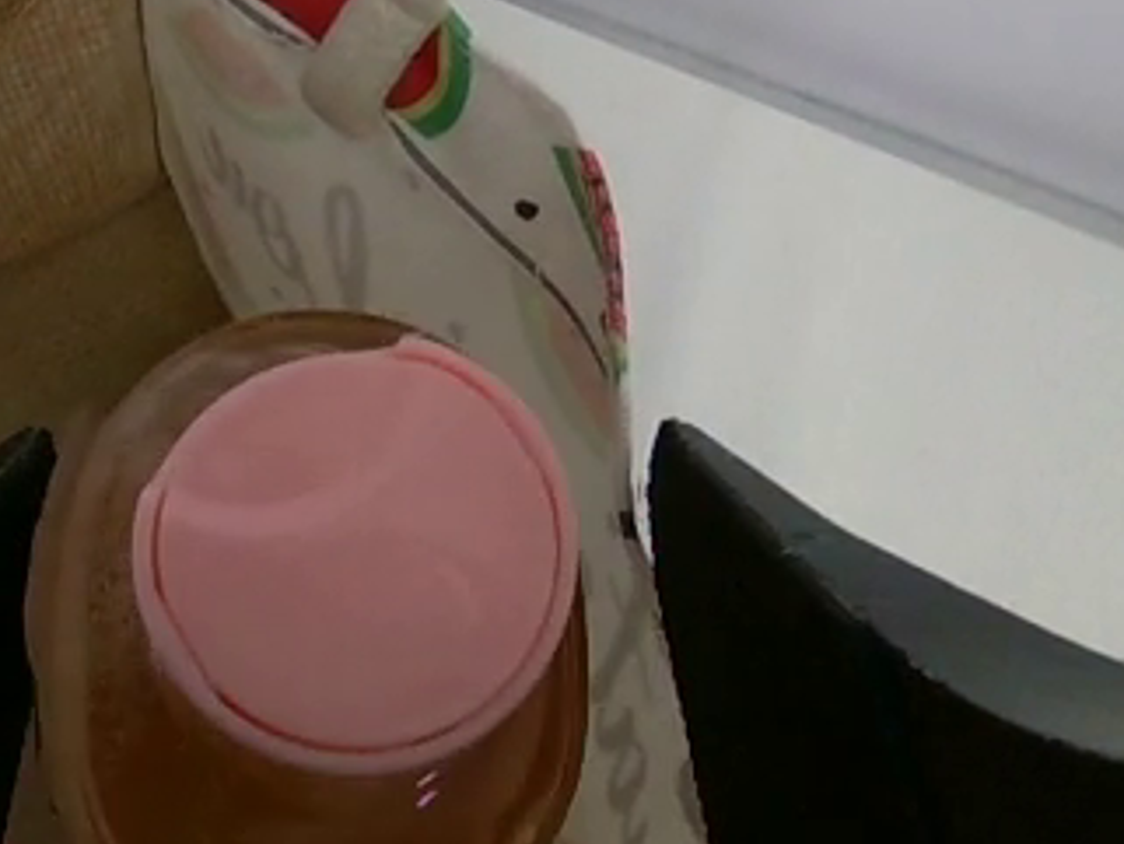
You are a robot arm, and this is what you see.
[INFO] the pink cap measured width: 0.034m
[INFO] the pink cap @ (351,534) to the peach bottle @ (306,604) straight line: 0.006m
